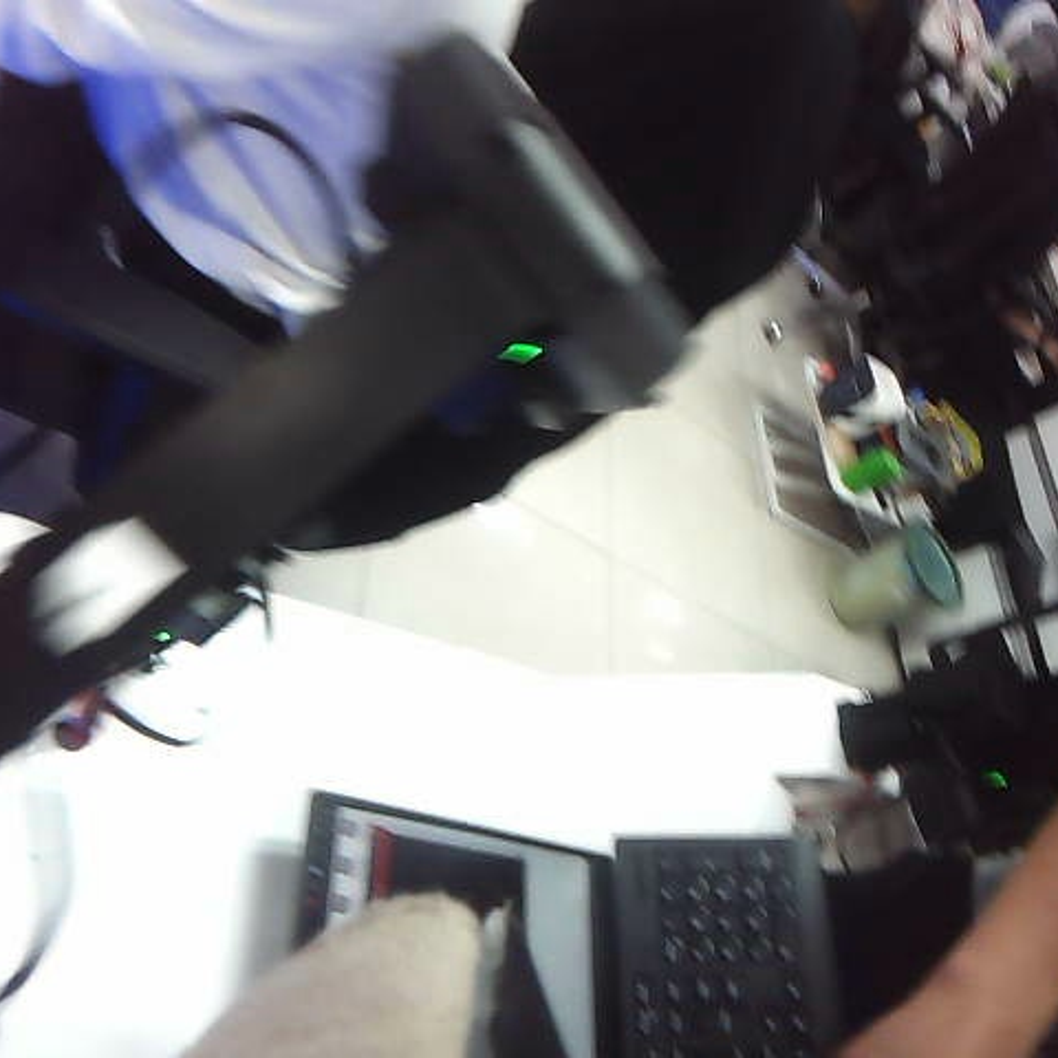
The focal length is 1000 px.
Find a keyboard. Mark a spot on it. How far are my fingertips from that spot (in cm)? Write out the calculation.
Where the fingertips would meet: at (476, 932), depth: about 9.5 cm
Keyboard: at (724, 926), depth: about 54.4 cm
Forward = object depth - fingertip depth = 54.4 - 9.5 = 44.9 cm
Right of the fingertips: about 9.1 cm
Down from the fingertips: about 17.6 cm
Straight-line distance = sqrt(forward^2 + right^2 + down^2) = sqrt(44.9^2 + 9.1^2 + 17.6^2) = 49.1 cm
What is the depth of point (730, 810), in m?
0.593
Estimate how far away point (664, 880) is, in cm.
54.7
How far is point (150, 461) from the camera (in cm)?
21.5
